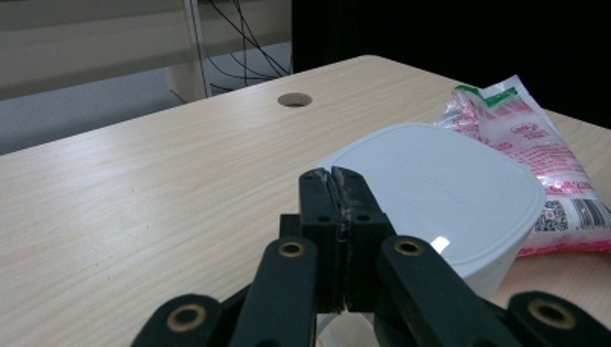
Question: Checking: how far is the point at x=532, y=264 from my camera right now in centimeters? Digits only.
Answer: 24.4

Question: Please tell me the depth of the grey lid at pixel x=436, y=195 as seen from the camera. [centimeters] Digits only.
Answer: 14.2

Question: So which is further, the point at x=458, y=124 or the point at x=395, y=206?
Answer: point at x=458, y=124

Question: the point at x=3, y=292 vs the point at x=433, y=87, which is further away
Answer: point at x=433, y=87

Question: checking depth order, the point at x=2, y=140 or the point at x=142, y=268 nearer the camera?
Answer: point at x=142, y=268

